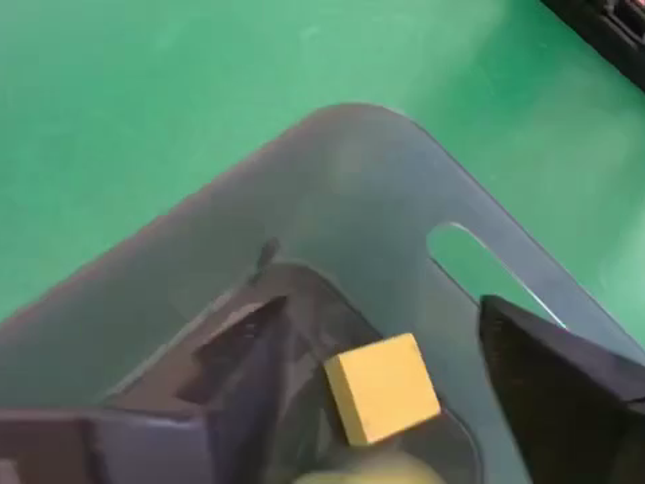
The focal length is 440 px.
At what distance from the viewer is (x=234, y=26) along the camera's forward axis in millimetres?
221

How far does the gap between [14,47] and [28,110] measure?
0.031m

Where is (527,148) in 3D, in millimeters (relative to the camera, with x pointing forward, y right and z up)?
(256, 124, 56)

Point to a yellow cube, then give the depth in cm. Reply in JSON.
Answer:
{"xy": [380, 391], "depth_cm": 13.6}

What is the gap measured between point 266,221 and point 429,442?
10.6 centimetres

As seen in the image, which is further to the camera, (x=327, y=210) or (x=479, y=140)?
(x=479, y=140)

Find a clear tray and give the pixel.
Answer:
[354,128]

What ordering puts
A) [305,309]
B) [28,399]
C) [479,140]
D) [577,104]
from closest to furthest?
[28,399] → [305,309] → [479,140] → [577,104]

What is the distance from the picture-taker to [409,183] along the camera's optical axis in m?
0.211

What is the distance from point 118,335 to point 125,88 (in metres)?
0.106

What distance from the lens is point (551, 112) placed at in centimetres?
27.9

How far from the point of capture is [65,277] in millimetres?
150

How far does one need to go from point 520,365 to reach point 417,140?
0.162 m

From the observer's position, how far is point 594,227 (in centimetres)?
24.8

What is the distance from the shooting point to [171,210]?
0.564 ft

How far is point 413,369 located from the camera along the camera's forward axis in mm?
143

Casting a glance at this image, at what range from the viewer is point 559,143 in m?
0.269

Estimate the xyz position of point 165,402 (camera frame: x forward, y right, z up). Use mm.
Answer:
(59, -21, -22)

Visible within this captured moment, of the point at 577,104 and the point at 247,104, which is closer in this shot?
the point at 247,104
